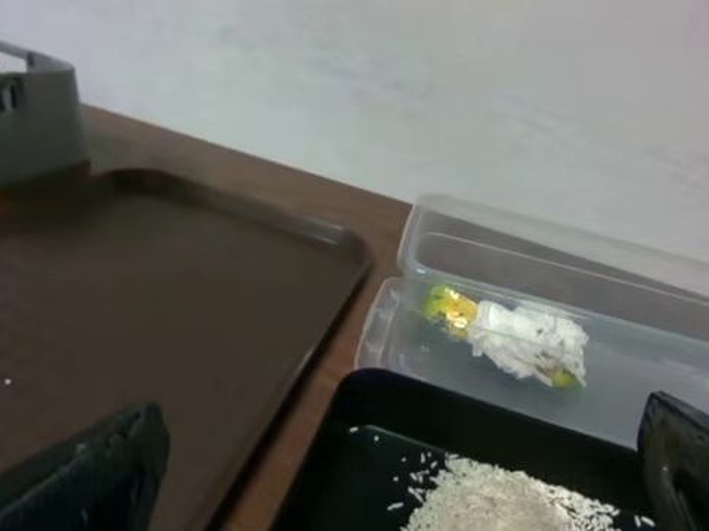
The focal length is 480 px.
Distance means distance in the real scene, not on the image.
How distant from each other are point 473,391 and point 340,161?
0.387 m

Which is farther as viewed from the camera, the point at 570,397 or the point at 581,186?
the point at 581,186

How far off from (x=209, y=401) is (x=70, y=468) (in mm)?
238

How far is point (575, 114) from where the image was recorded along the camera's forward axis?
1.675ft

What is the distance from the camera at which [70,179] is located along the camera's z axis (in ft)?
1.725

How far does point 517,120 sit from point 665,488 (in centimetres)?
51.8

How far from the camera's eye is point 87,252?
16.33 inches

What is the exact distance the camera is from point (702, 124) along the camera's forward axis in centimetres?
47.1

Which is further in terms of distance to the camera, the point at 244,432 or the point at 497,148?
the point at 497,148

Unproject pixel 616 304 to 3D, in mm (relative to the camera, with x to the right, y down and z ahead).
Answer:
(224, 34, 392)

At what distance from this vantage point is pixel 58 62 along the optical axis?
0.533 m

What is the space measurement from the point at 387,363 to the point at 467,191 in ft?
1.023

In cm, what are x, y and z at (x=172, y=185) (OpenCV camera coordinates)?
(-19.5, -8.7, 53.1)

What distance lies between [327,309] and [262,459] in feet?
0.488

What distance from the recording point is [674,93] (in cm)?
46.9

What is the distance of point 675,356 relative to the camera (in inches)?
15.85

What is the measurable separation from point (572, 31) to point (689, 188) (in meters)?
0.215

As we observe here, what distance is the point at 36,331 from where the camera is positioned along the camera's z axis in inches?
13.01

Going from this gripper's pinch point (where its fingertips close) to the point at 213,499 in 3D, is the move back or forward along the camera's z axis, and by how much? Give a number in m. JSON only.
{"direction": "forward", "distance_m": 0.156}

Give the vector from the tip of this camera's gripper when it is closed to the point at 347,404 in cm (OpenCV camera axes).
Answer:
(-1.1, 5.1, 20.0)

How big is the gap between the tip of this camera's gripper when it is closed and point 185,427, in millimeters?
225

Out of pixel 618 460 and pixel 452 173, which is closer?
pixel 618 460

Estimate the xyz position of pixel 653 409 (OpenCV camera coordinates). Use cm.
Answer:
(5.5, 2.6, 8.3)

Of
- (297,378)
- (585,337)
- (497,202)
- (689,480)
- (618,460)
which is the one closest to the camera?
(689,480)

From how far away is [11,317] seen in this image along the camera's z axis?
0.338 m

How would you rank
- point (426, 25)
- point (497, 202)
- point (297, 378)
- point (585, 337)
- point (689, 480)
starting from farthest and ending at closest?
point (497, 202) > point (426, 25) > point (585, 337) > point (297, 378) > point (689, 480)

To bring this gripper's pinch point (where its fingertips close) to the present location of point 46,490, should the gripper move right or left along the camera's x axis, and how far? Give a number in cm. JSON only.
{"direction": "left", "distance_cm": 5.1}
